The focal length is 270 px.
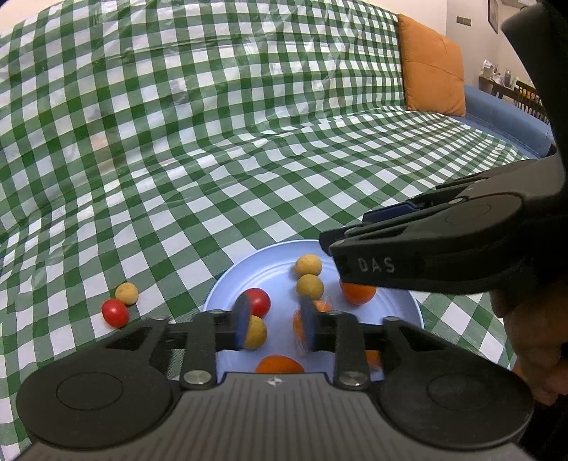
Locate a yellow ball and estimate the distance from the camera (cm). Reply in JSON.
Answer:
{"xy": [127, 293], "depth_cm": 24.8}

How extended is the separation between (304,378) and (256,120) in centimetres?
61.8

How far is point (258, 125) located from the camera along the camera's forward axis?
59.3cm

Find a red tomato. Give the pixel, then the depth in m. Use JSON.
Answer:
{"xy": [259, 300], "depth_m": 0.234}

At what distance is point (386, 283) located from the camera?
0.094m

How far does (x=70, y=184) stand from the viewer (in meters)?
0.384

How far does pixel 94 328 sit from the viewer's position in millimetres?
224

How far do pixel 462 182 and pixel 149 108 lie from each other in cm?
52.4

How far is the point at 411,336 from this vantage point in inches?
3.17

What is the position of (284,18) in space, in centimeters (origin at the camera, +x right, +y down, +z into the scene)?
(1.8, -55.2, 50.2)

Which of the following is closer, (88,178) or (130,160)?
(88,178)

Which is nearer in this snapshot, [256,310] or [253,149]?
[256,310]

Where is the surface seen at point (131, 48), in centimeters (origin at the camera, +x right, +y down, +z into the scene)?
(-28.1, -36.2, 35.2)

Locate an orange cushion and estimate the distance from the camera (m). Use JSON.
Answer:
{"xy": [431, 67], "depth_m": 0.791}

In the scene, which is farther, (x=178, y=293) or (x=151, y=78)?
(x=151, y=78)

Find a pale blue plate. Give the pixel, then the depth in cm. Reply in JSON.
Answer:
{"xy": [227, 284], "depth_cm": 25.3}

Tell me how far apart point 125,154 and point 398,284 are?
52.4cm

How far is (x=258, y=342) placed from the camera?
0.212 metres

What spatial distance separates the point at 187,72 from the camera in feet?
1.473

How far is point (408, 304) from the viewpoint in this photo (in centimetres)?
22.6

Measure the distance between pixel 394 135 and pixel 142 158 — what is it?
621 millimetres

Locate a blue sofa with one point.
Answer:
(504,117)
